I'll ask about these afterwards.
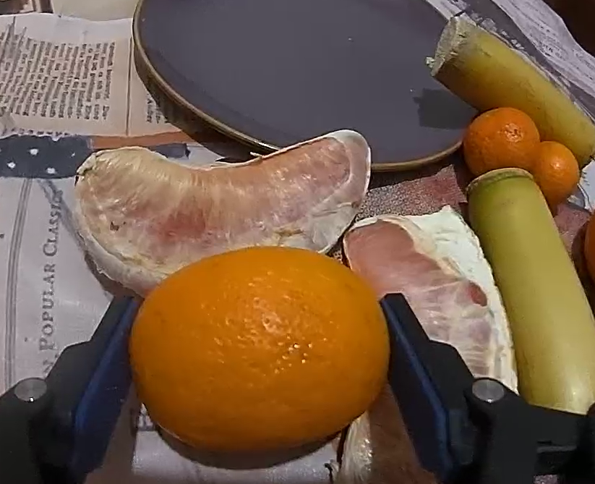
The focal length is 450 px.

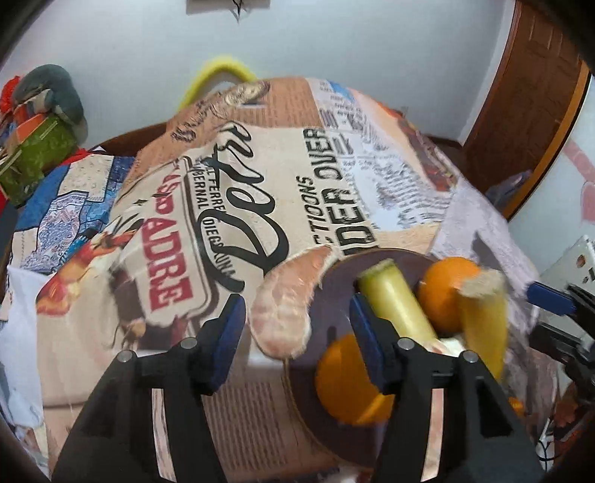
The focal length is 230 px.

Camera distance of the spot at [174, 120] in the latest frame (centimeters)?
48.9 centimeters
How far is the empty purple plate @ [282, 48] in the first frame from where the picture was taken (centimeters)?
22.5 centimeters
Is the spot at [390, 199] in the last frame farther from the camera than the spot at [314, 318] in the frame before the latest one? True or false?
true
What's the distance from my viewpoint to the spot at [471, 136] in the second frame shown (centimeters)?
154.4 centimeters
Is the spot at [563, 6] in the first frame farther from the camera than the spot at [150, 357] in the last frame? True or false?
true
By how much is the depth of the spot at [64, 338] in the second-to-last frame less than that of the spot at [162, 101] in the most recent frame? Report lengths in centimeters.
82.6 centimeters
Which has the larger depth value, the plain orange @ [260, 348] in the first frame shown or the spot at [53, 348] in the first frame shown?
the spot at [53, 348] in the first frame shown
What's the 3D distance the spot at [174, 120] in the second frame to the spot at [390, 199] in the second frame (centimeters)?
56.1 centimeters
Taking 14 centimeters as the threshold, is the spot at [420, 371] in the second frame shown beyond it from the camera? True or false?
false
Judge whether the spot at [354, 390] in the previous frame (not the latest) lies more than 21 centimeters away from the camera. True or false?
false
